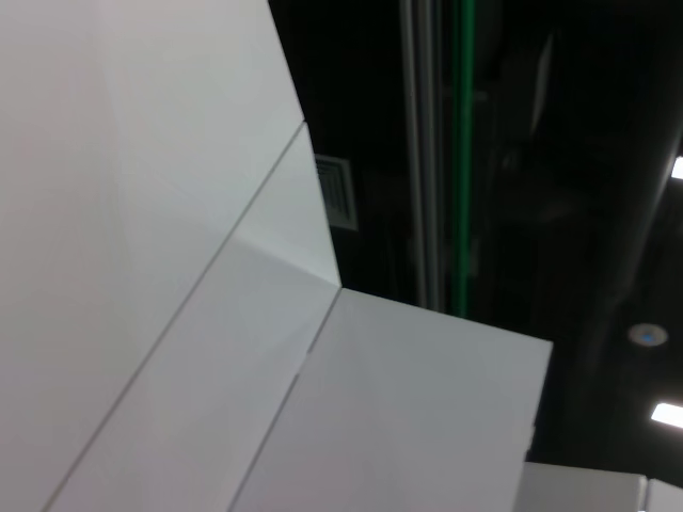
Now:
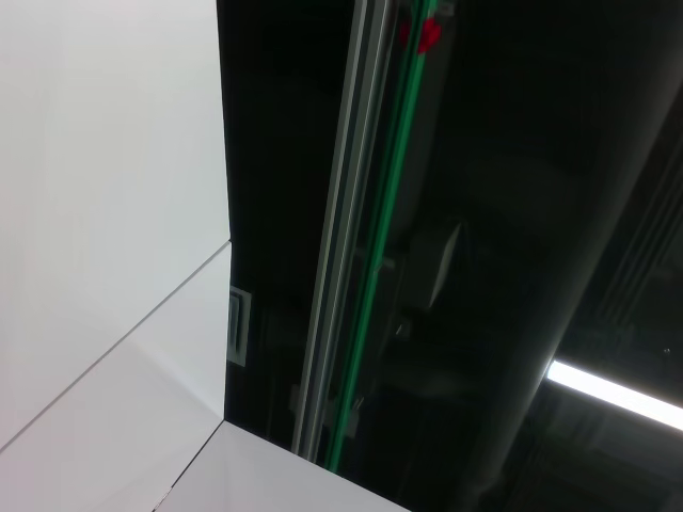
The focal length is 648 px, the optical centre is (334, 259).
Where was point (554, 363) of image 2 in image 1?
[678, 160]
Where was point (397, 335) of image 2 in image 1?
[503, 168]
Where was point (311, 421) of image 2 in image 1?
[432, 268]
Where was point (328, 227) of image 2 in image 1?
[408, 74]
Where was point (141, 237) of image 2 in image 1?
[217, 141]
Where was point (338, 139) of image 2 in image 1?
out of view
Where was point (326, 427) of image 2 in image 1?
[448, 270]
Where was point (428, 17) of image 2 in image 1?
out of view
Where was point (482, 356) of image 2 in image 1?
[598, 170]
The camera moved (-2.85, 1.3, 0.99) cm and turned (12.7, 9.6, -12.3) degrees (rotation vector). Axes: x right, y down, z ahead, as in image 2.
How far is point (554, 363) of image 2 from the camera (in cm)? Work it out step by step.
In image 1: (678, 160)
Lens distortion: small
With the camera's turn undone = (678, 160) rotated by (-12.7, -9.6, 12.3) degrees = (547, 365)
Disparity in x = 547 − 554 = -7 px, too small to triangulate
Estimated depth ≈ 235.9 cm
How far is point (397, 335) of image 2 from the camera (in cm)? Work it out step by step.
In image 1: (503, 168)
Lens distortion: small
With the camera's turn undone = (503, 168) rotated by (-12.7, -9.6, 12.3) degrees = (391, 338)
Disparity in x = 391 − 397 = -6 px, too small to triangulate
Estimated depth ≈ 254.2 cm
